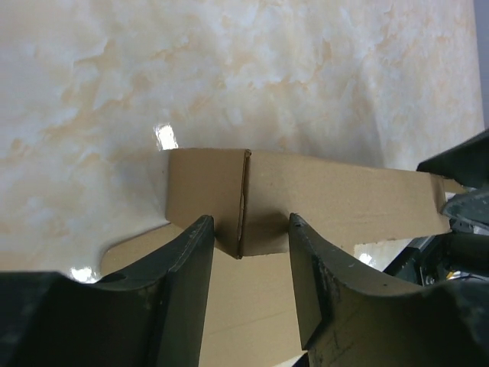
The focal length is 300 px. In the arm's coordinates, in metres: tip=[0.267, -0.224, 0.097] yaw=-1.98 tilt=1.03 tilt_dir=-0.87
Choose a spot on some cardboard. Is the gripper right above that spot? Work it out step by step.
Cardboard: pixel (250, 190)
Going straight down, the gripper lands at: (250, 222)
Gap right in the picture ≈ -0.008 m
Gap up in the picture ≈ 0.016 m
Picture right, in the arm's axes = (cos(yaw), sin(yaw)) = (cos(-1.98), sin(-1.98)) = (-0.398, -0.917)
Picture up, in the arm's axes = (-sin(yaw), cos(yaw)) = (0.917, -0.398)
Move = gap right × picture right + gap up × picture up = -0.008 × (-0.398, -0.917) + 0.016 × (0.917, -0.398) = (0.018, 0.001) m
New position = tip + move = (0.267, -0.224) + (0.018, 0.001) = (0.285, -0.223) m
Distance to move = √(0.018² + 0.001²) = 0.018 m
Lined up (within 0.02 m)? 0.018 < 0.02, so yes
